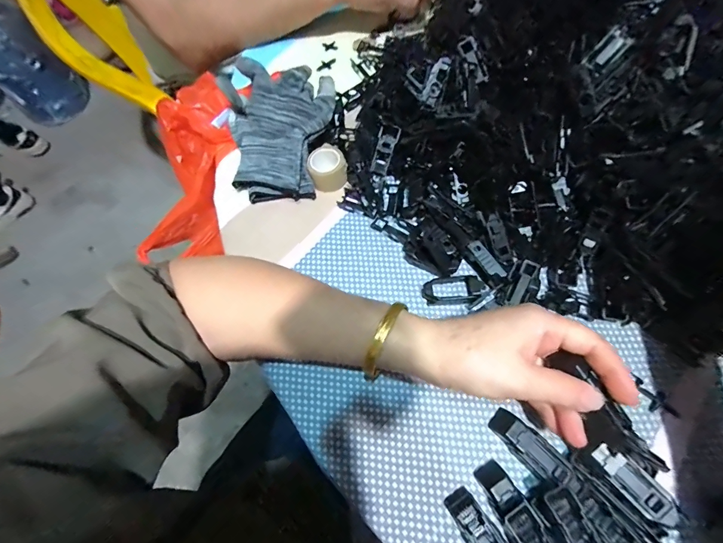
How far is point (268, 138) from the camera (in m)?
0.333
